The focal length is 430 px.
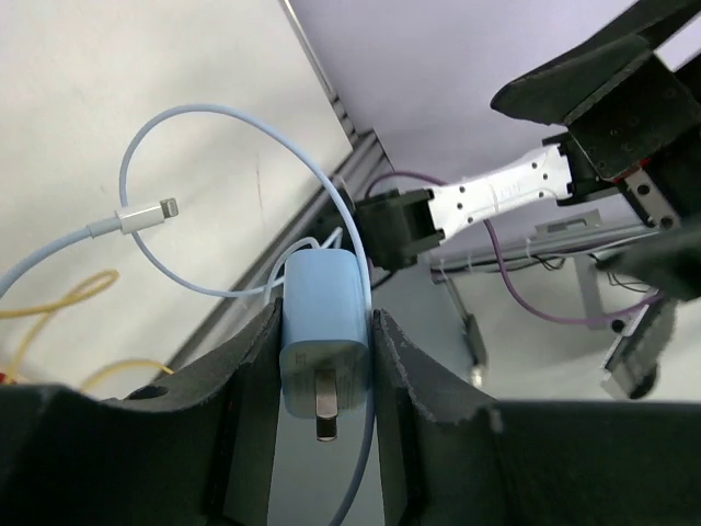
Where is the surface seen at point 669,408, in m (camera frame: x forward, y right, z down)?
(0.033, 0.025, 0.011)

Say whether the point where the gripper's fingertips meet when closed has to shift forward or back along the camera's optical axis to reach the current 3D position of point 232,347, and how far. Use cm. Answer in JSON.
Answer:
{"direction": "back", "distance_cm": 4.6}

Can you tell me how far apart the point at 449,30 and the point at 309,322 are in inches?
24.41

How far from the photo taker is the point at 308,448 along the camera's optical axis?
46.5 cm

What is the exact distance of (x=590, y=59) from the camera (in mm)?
183

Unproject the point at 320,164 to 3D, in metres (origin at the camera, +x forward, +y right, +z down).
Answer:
(0.598, -0.040, -0.140)

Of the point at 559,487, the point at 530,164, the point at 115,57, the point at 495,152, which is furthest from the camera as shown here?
the point at 495,152

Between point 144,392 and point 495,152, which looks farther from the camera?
point 495,152

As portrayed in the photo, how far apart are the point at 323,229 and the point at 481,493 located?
49.4 centimetres

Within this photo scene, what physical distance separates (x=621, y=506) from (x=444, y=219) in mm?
449

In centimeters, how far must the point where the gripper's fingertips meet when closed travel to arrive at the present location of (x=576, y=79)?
15.5

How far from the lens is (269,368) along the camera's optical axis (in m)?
0.113

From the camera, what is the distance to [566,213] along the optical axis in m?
0.737

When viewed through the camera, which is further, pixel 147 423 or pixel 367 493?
pixel 367 493

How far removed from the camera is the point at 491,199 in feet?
1.574

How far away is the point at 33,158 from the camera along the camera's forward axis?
11.66 inches

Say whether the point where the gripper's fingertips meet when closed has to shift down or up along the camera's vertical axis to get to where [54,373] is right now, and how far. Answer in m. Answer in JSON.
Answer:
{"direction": "down", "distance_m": 0.054}

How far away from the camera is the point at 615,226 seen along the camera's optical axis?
68.8 centimetres

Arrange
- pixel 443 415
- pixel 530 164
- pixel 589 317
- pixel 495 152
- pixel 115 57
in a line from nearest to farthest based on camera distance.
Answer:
pixel 443 415 < pixel 115 57 < pixel 530 164 < pixel 495 152 < pixel 589 317

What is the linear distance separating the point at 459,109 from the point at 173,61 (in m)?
0.436

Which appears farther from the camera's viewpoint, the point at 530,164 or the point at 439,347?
the point at 439,347

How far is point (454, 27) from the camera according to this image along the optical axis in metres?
0.606

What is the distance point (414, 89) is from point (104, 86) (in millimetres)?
469

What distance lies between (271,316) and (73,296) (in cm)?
24.1

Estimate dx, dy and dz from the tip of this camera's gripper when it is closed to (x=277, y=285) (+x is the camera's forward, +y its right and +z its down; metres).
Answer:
(0.330, -0.074, 0.004)

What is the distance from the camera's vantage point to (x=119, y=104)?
0.359 meters

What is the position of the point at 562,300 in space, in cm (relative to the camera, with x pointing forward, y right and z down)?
(94.2, 47.2, 7.7)
